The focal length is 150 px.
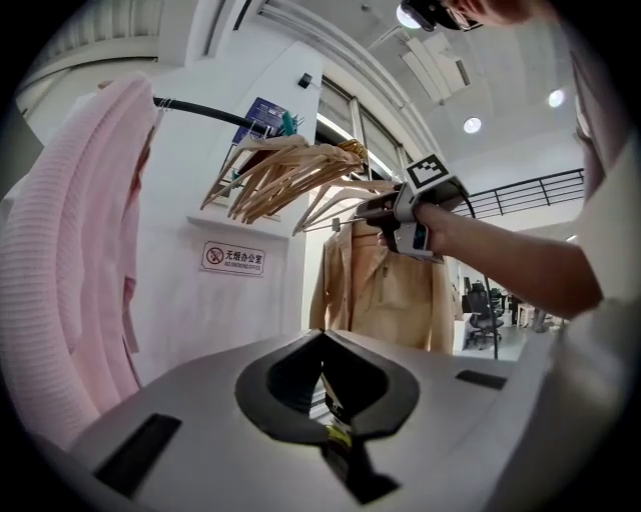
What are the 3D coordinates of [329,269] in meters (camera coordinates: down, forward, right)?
(0.063, 0.653, 0.037)

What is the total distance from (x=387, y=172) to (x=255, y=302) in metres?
2.427

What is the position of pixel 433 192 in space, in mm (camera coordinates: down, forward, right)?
(-105, 208, 188)

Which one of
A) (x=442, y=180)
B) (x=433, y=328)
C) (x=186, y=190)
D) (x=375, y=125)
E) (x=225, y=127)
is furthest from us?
(x=375, y=125)

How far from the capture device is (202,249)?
49.4 cm

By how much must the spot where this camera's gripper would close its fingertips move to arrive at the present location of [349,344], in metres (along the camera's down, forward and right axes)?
(0.000, -0.027, 0.009)

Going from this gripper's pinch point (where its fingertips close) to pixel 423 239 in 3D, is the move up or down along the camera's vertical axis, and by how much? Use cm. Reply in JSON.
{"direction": "up", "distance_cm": 7.7}

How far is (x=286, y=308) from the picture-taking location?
63.9cm

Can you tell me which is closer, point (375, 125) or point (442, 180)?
point (442, 180)

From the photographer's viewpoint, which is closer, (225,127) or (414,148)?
(225,127)

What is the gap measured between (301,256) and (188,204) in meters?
0.529

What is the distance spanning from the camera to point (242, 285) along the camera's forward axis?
56.5 cm

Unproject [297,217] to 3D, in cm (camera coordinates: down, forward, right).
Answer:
(-18.1, 70.9, -10.7)

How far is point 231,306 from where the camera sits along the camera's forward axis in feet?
1.732

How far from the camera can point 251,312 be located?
0.568m

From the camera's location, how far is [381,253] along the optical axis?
18.30 inches

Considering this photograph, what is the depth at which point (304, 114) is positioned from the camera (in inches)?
33.55

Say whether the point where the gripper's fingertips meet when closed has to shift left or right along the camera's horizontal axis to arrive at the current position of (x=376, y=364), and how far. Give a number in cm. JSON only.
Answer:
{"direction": "right", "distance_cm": 1.8}

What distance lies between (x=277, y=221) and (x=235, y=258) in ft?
0.780

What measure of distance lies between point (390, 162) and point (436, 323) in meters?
3.407

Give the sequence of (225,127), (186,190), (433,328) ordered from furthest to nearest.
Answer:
(225,127) > (186,190) > (433,328)

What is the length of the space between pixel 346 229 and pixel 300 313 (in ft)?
1.400

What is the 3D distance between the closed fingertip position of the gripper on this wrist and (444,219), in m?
0.216

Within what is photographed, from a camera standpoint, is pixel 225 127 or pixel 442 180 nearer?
pixel 442 180

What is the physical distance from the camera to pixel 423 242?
0.199m

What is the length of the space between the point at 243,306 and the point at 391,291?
0.545 m

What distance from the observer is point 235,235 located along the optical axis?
0.570m
